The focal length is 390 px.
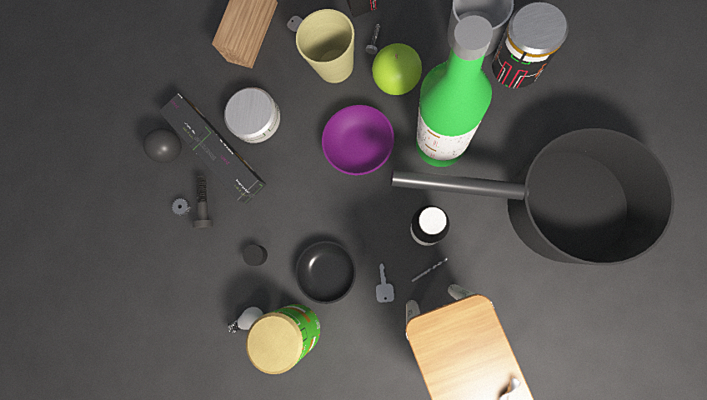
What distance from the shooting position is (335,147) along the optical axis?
622 mm

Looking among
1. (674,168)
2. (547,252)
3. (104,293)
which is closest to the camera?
(547,252)

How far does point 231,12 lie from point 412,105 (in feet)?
1.072

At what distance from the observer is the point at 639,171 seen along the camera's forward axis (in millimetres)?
514

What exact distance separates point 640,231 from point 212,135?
62.3 cm

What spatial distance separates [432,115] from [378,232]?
23.2cm

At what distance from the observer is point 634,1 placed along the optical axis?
0.604 m

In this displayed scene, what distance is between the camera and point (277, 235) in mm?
622

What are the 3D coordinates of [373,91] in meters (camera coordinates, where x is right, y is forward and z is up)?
(0.033, 0.637, 0.177)

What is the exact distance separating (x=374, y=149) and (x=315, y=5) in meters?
0.280

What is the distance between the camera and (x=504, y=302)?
56.2 centimetres

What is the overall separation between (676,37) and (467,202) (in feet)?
1.304

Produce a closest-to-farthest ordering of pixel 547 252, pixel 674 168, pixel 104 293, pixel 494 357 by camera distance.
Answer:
pixel 494 357, pixel 547 252, pixel 674 168, pixel 104 293

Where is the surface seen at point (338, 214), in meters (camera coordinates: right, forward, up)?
(-0.024, 0.614, -0.023)

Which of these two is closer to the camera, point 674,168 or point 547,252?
point 547,252

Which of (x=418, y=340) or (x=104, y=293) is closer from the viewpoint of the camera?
(x=418, y=340)

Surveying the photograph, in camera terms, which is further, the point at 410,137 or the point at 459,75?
the point at 410,137

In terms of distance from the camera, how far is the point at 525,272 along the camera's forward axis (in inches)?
22.23

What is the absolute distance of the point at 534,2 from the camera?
51.0 cm

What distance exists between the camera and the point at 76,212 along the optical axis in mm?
675

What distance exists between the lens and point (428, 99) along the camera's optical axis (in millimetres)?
418

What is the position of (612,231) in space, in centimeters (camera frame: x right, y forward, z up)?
(36.6, 55.4, -4.4)

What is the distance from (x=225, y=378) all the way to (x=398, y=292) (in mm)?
295
